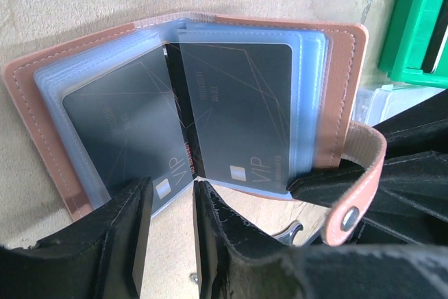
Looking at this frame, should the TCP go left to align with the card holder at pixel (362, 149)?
no
